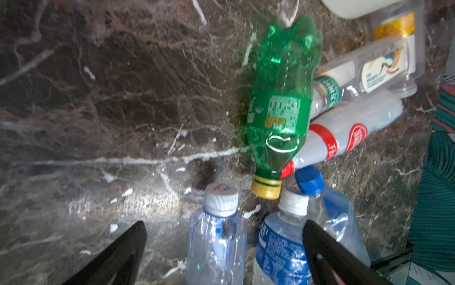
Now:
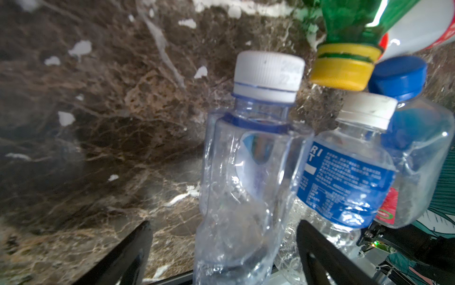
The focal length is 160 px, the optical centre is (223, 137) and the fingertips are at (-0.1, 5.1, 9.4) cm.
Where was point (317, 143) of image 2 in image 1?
[266, 224]
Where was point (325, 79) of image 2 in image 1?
[257, 193]
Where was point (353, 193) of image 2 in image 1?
[287, 263]
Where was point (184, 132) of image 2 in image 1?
[177, 225]
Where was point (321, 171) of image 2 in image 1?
[268, 245]
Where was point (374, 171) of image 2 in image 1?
[296, 247]
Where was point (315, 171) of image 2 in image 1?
[266, 245]
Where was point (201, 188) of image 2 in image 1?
[187, 262]
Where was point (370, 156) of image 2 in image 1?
[295, 235]
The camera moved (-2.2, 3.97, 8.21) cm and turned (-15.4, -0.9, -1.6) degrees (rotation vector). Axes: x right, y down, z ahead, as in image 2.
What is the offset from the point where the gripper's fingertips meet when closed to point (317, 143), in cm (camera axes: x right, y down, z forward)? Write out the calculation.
Same point in image 1: (266, 224)
Lens distortion: small
With the camera's turn undone = (266, 224) rotated by (15.4, 0.9, 1.6) degrees = (263, 176)
Parallax in x = 263 − 317 = -54 px
Pixels from centre = 263 − 223 = 40 px
Depth = (focal length × move right − pixels from centre × move ahead) ÷ parallax = (160 × (-2.2) − 40 × 8.21) ÷ (-54) = (-352 − 328.4) ÷ (-54) = -680.4 ÷ (-54) = 12.6 cm
Right of the camera = (x − centre x) × depth ÷ focal length = (317 − 223) × 12.6 ÷ 160 = 7.4 cm
Down from the camera = (y − centre y) × depth ÷ focal length = (143 − 137) × 12.6 ÷ 160 = 0.5 cm
Offset = (right, down, depth) − fingertips = (7.4, 0.5, 12.6) − (-0.1, 5.1, 9.4) = (7.5, -4.6, 3.2) cm
Between the fingers? no
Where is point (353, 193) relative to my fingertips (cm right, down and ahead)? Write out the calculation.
Same point in image 1: (287, 263)
Lens distortion: small
With the camera's turn undone = (287, 263) rotated by (15.4, 0.9, 1.6) degrees = (278, 206)
Parallax in x = 278 − 353 = -75 px
Pixels from centre = 278 − 223 = 55 px
Depth = (focal length × move right − pixels from centre × move ahead) ÷ parallax = (160 × (-2.2) − 55 × 8.21) ÷ (-75) = (-352 − 451.55) ÷ (-75) = -803.55 ÷ (-75) = 10.7 cm
Right of the camera ≈ 8.8 cm
Down from the camera ≈ 3.5 cm
Offset = (right, down, depth) − fingertips = (8.8, 3.5, 10.7) − (-0.1, 5.1, 9.4) = (8.9, -1.6, 1.3) cm
Between the fingers? no
